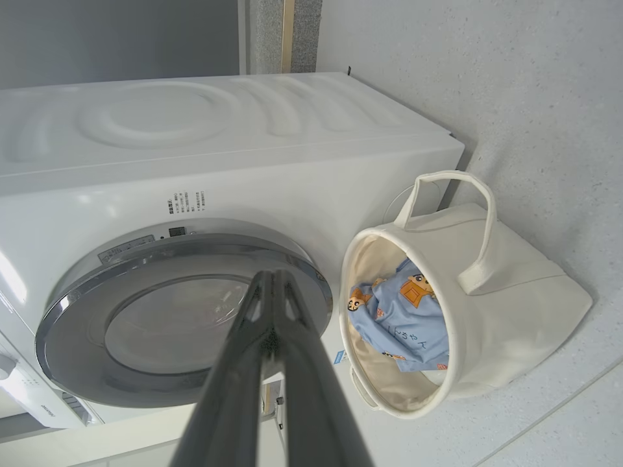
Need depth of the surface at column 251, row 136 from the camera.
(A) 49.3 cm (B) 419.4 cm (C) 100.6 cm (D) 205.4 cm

A

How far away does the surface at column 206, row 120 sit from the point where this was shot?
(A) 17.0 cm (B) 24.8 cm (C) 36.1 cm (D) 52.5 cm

D

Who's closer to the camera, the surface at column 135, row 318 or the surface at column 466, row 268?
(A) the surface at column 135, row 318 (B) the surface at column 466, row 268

B

